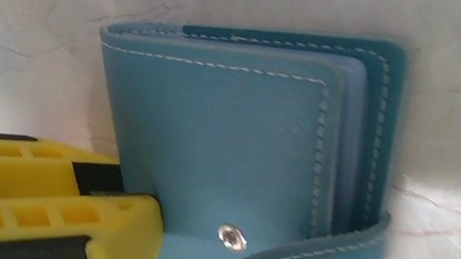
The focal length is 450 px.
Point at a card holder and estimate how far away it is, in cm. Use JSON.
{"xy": [258, 134], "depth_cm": 10.6}
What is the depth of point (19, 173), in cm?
13.7
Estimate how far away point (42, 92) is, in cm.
16.9
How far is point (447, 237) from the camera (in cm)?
11.0
